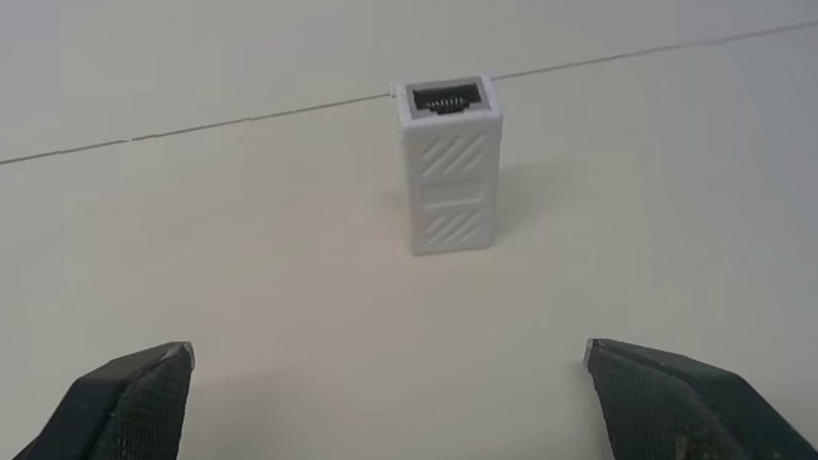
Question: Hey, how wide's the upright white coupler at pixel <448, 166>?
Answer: 0.018 m

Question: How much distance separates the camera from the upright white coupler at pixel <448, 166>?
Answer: 0.111 m, roughly.

